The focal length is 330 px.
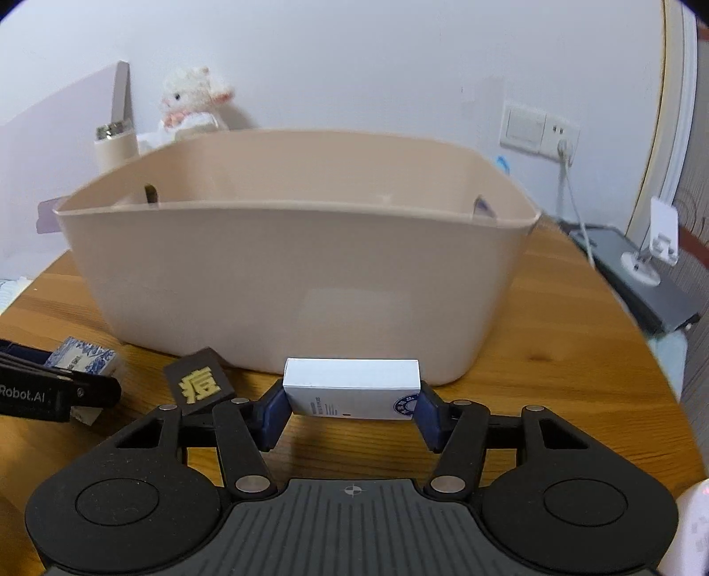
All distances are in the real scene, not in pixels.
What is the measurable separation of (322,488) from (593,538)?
5.2 centimetres

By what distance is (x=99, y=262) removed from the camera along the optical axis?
0.146m

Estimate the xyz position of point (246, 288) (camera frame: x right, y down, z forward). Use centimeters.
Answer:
(-4.9, -1.0, 14.4)

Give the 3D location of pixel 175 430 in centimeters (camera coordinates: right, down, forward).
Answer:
(-4.7, 3.1, 7.3)

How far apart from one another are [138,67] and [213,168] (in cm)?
50.5

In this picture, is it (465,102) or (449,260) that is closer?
(449,260)

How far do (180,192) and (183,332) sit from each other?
0.629 ft

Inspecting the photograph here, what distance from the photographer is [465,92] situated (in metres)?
0.476

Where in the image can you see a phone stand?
(656, 248)

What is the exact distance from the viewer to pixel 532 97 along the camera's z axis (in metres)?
0.458

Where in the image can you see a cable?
(562, 146)

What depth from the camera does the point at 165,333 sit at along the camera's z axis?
0.180 meters

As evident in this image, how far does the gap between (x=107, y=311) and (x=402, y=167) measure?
0.271m

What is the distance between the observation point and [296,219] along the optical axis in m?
0.118

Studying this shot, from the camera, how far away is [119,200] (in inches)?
8.30

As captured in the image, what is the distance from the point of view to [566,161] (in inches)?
20.24

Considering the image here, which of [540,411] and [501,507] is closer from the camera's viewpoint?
[501,507]

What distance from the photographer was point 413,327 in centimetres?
15.4

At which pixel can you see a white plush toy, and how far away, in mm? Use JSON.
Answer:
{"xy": [190, 97], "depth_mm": 418}

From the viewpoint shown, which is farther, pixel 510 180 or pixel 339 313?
pixel 510 180

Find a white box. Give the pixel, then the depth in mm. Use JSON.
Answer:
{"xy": [352, 387], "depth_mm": 118}
